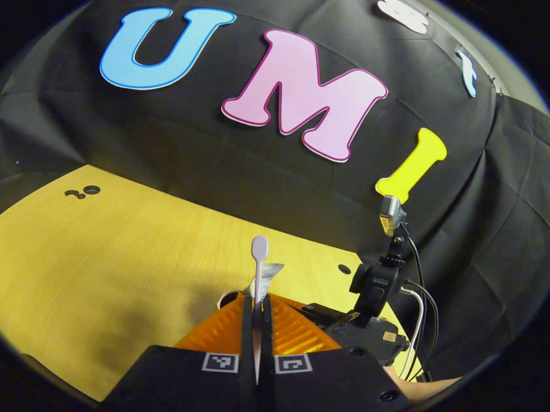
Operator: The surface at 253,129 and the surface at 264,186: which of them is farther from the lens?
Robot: the surface at 264,186
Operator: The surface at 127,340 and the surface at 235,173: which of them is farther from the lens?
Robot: the surface at 235,173
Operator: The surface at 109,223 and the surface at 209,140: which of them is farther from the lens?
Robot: the surface at 209,140
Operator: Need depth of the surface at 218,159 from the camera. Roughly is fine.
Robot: roughly 51 cm
